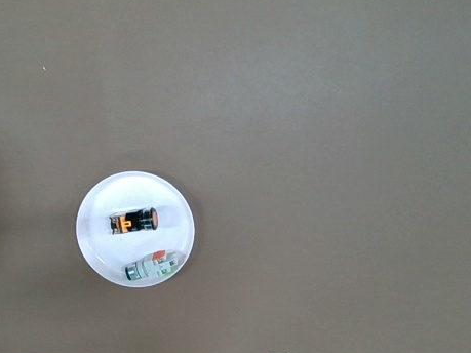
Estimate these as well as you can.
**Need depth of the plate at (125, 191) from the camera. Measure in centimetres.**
The distance from the camera to the plate at (125, 191) is 61.5 centimetres.

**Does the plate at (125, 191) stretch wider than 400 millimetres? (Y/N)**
N

